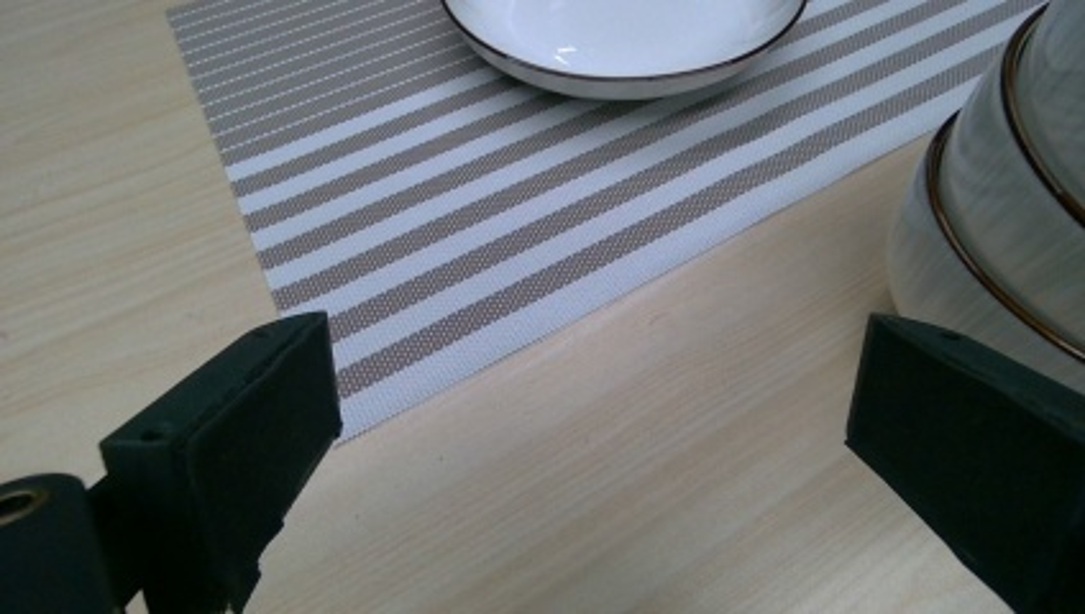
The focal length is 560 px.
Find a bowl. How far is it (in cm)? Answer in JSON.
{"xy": [607, 49], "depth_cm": 28.0}
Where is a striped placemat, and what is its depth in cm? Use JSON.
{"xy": [464, 203], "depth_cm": 23.8}
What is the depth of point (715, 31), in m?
0.285
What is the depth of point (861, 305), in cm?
20.7
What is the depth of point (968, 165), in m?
0.139
